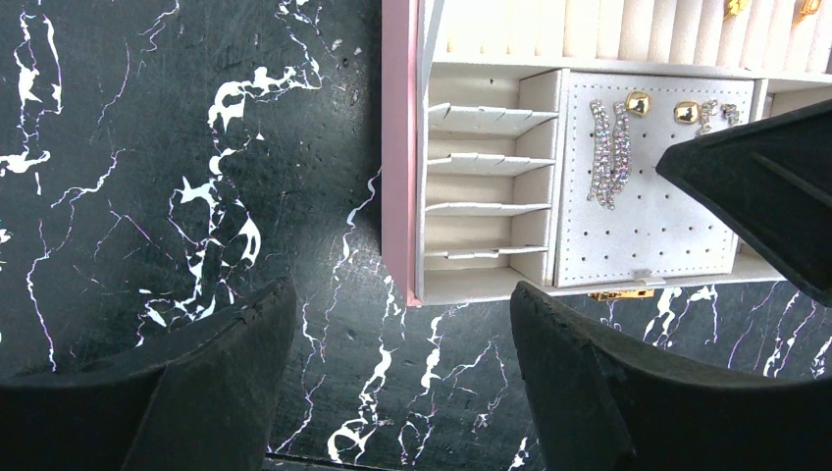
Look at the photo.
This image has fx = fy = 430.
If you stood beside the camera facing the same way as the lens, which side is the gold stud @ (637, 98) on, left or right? right
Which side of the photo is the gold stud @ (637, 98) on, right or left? right
